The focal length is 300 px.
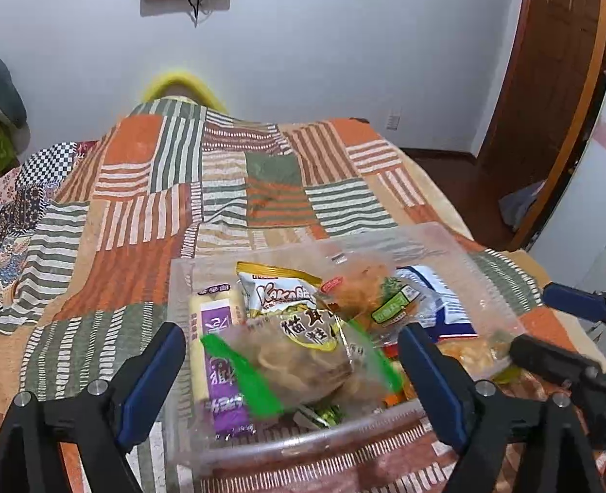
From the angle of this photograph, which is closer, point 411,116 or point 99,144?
point 99,144

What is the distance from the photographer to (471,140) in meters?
2.004

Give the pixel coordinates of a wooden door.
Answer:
[554,56]

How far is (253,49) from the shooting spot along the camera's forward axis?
1.198 meters

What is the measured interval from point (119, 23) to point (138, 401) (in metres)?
1.533

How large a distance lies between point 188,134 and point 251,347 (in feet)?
1.963

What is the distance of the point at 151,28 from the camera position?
955 millimetres

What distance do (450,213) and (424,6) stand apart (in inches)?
59.04

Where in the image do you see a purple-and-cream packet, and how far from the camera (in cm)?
[220,378], 16.6 cm

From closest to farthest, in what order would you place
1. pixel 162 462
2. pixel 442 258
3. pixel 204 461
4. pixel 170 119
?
1. pixel 204 461
2. pixel 162 462
3. pixel 442 258
4. pixel 170 119

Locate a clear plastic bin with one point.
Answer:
[462, 278]

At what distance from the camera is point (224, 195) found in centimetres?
48.6

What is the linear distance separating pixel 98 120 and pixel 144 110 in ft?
2.869

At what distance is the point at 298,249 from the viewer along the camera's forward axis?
25.1 centimetres

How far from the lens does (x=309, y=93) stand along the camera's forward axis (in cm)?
145.3

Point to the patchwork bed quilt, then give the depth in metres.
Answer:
(214, 203), 0.474 metres

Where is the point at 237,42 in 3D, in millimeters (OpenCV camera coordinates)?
(-302, -962, 1148)

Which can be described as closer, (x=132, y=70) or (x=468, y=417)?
(x=468, y=417)

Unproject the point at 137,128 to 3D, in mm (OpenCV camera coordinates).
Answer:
(-380, -273, 573)

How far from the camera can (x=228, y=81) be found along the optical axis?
127.7 centimetres

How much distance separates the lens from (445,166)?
195.5 centimetres
